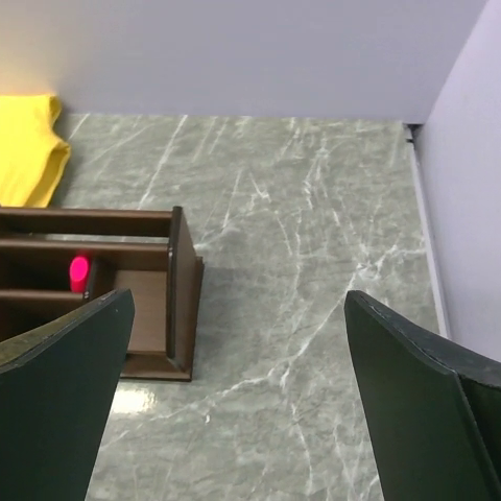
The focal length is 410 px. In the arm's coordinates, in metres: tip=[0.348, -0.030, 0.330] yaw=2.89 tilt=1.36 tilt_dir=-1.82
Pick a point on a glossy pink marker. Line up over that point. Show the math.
Glossy pink marker: at (79, 268)
Going straight down, the gripper lands at: (252, 408)
Offset right in the image ≈ -0.158 m
Offset up in the image ≈ 0.105 m
Image right, in the arm's axes = (cos(yaw), sin(yaw)) = (cos(2.89), sin(2.89)) = (-0.969, 0.249)
Image up, in the arm's axes = (-sin(yaw), cos(yaw)) = (-0.249, -0.969)
Move = offset right * image right + offset up * image up = -0.158 * (-0.969, 0.249) + 0.105 * (-0.249, -0.969) = (0.127, -0.141) m
New position = tip + move = (0.348, -0.030) + (0.127, -0.141) = (0.475, -0.171) m
Length of the move = sqrt(0.127^2 + (-0.141)^2) = 0.190 m
Lined up before moving (within 0.02 m)? 0.190 >= 0.02, so no
